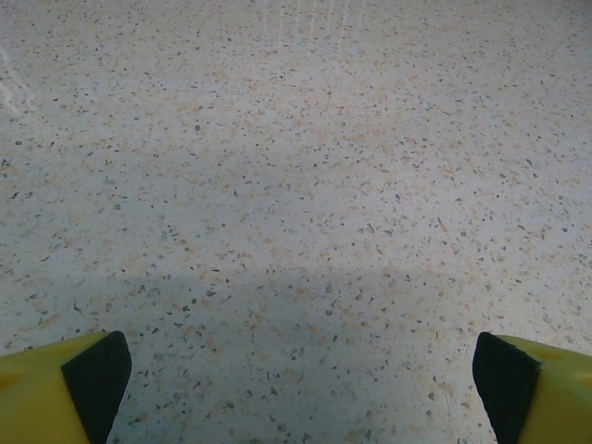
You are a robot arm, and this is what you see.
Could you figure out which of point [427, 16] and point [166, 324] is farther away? point [427, 16]
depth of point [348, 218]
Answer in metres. about 0.192 m
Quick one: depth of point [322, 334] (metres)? about 0.155 m
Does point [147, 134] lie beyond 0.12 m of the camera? yes
